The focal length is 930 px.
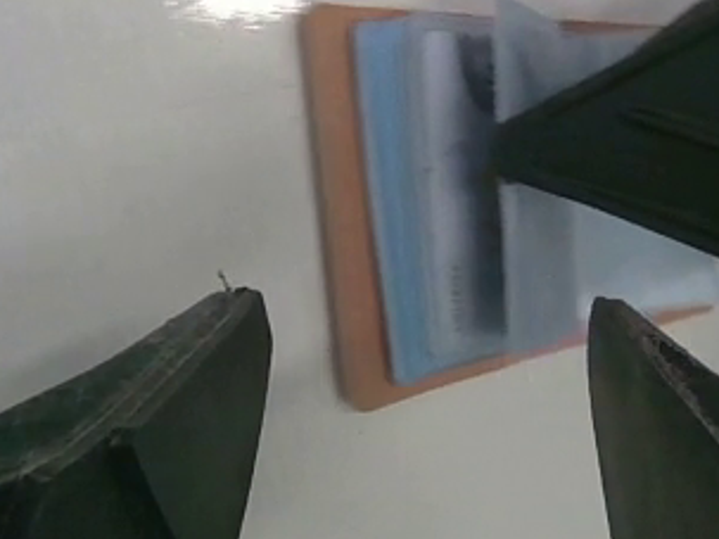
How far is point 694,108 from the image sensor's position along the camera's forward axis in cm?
19.7

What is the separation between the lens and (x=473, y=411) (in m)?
0.270

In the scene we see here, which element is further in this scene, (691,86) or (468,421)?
(468,421)

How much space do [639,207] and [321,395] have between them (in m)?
0.094

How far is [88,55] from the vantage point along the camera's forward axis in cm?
20.7

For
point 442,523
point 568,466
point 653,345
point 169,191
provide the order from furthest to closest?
point 568,466
point 442,523
point 169,191
point 653,345

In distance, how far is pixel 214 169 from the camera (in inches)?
8.79

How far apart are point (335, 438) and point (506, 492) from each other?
0.065 metres

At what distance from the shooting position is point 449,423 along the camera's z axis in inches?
10.45

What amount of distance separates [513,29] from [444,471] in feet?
0.424

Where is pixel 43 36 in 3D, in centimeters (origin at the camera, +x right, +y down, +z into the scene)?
(-6.8, -5.1, 20.1)

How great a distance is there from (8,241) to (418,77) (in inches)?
4.24

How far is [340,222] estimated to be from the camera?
0.237 meters

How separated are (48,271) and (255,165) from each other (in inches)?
2.16

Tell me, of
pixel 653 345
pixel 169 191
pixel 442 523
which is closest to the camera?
pixel 653 345

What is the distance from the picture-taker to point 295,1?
0.769ft

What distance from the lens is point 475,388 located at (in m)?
0.270

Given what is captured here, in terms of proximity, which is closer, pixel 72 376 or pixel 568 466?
pixel 72 376

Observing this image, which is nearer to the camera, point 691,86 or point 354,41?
point 691,86

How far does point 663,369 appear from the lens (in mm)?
102

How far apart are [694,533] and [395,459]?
0.180m

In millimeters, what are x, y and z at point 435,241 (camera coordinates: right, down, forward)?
(21, -8, 245)

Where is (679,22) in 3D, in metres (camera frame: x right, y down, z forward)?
(0.071, -0.055, 0.193)
